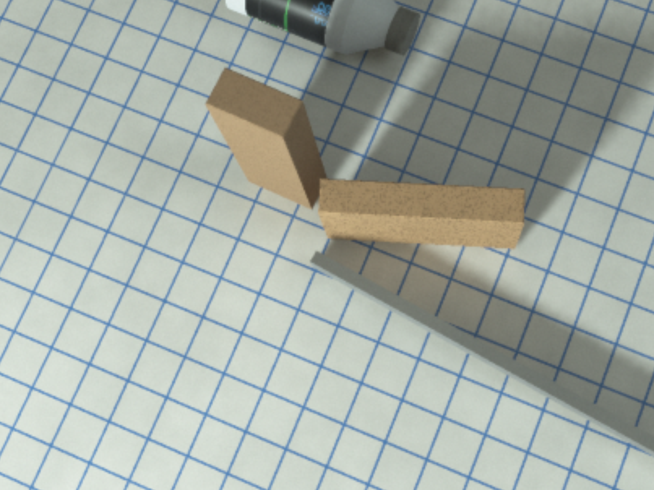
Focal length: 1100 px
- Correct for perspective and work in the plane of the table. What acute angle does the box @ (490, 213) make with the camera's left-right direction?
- 4 deg
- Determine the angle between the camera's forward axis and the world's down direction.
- 14 deg
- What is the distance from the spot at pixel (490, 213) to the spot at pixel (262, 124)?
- 15.5 centimeters
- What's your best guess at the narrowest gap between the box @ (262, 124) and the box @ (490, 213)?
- 1.0 centimeters
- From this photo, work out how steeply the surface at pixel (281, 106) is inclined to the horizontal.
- 0 deg
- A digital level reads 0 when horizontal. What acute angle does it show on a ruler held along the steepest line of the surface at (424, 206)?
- 0 deg
